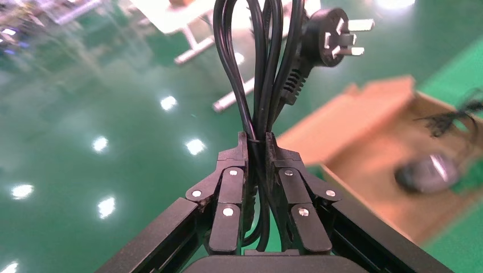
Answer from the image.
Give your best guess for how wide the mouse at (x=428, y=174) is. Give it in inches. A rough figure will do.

2 in.

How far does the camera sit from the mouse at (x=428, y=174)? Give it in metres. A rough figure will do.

0.39 m.

